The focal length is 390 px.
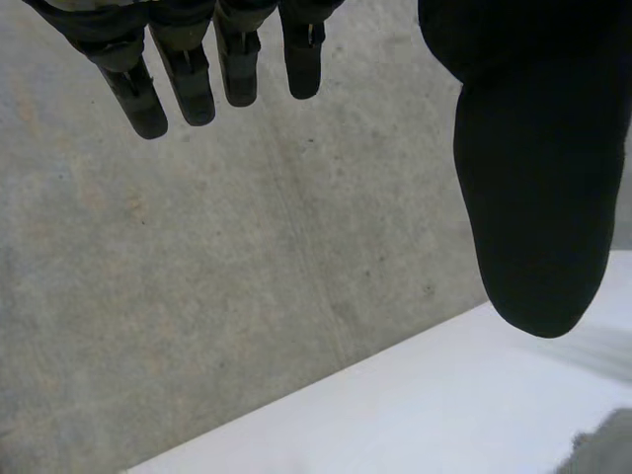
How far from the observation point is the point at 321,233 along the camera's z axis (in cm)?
72.0

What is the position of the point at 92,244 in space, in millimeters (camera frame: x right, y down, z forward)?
(-361, 7, 619)

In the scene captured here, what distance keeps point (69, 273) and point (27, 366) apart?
15.7cm

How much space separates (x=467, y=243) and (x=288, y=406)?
478 mm

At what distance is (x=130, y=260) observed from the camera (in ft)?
2.083

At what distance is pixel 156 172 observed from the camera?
64.4cm

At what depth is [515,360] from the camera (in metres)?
0.600

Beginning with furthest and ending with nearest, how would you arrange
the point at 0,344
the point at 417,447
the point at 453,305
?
the point at 453,305 → the point at 0,344 → the point at 417,447

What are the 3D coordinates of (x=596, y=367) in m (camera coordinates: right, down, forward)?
(0.396, 0.181, 0.544)

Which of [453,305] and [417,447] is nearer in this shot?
[417,447]

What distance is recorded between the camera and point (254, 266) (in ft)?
2.258

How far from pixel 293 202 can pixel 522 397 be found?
46.4 centimetres

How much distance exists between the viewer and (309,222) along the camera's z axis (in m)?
0.714

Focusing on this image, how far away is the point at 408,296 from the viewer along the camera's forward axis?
2.522 ft

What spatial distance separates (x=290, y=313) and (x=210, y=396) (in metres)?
0.198

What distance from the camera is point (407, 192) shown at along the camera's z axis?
0.766 metres

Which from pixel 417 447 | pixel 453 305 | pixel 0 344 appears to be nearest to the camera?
pixel 417 447

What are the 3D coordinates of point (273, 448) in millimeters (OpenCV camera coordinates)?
(-64, 305, 563)

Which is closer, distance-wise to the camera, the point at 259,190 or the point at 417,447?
the point at 417,447

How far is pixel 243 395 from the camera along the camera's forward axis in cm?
68.5

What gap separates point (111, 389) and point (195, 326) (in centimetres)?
16.4

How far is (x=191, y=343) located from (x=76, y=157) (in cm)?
35.4

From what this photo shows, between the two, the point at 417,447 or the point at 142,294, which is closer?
the point at 417,447
